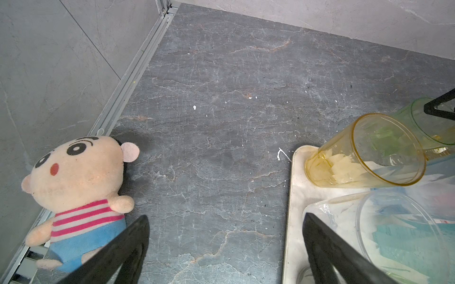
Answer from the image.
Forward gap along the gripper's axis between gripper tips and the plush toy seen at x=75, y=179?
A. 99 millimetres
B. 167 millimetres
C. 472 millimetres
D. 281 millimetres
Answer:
A
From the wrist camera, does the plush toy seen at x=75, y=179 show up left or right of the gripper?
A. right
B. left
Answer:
B
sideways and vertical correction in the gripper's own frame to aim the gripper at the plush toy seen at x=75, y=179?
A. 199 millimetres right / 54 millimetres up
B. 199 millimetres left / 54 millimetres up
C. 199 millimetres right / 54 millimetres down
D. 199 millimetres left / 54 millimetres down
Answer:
D
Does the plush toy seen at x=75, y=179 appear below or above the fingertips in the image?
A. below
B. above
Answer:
B
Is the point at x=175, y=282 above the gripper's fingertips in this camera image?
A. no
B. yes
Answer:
A
